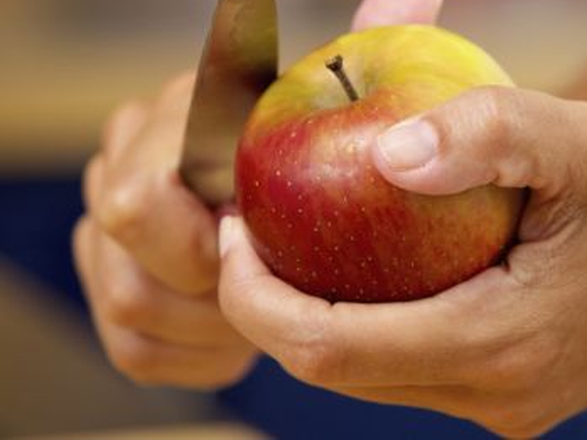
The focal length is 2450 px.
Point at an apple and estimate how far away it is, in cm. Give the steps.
Pixel: (341, 181)
Edge pixels: (365, 32), (365, 299)
Size in the image = 299 − 32 = 267 px
True size ≈ 7.2 cm
Depth = focal length × true size / size in the image = 2450 × 7.2 / 267 = 66.1 cm
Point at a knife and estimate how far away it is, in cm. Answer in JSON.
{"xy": [230, 78], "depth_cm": 70.7}
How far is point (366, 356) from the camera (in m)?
0.640
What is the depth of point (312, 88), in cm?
68.8
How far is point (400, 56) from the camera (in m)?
0.683
